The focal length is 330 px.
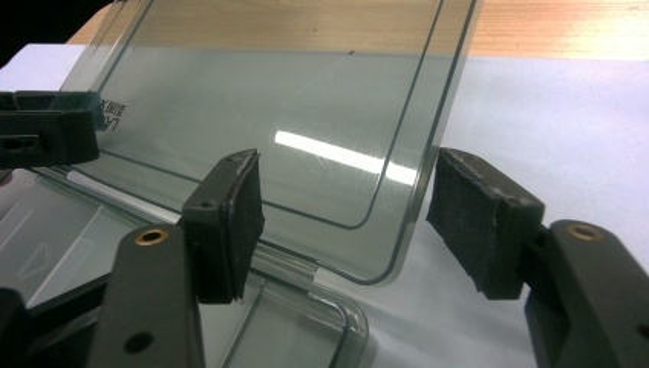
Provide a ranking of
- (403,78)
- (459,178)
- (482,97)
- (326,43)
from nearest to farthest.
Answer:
(459,178), (482,97), (403,78), (326,43)

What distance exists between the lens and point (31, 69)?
0.32m

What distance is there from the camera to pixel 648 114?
0.11 m

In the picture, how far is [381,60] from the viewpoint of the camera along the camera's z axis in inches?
6.74

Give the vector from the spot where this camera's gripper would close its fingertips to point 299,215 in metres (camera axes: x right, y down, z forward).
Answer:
(-0.019, 0.007, 0.029)

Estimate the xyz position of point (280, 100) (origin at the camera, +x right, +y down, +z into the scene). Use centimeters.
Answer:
(-2.4, -4.6, 18.3)

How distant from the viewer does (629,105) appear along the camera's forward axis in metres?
0.12

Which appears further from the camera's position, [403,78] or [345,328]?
[403,78]

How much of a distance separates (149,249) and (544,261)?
79mm

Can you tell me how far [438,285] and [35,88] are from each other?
37.2cm

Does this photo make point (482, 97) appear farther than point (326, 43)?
No

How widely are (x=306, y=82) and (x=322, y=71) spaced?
1.0cm

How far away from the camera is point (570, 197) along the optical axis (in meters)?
0.11

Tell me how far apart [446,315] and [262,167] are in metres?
0.10

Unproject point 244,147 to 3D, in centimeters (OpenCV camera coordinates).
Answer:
(-4.2, -1.9, 17.5)

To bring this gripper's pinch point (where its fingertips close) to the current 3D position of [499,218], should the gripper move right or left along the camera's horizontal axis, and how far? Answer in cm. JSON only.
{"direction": "right", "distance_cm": 2.8}

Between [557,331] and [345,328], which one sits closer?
[557,331]

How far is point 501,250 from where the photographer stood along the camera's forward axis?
0.232 feet

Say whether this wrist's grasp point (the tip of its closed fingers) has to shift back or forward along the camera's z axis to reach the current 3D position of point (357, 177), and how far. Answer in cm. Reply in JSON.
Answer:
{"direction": "forward", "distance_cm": 2.9}

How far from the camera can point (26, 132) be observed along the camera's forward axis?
0.14 m

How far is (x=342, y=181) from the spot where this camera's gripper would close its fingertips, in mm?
31

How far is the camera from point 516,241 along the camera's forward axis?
0.229 feet

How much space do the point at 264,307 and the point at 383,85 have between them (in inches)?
4.48

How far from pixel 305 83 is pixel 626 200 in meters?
0.14

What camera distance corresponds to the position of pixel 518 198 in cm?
6.9

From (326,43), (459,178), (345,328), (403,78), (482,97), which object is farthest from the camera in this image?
(326,43)

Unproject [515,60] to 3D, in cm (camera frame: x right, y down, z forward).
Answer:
(8.3, -5.3, 14.3)
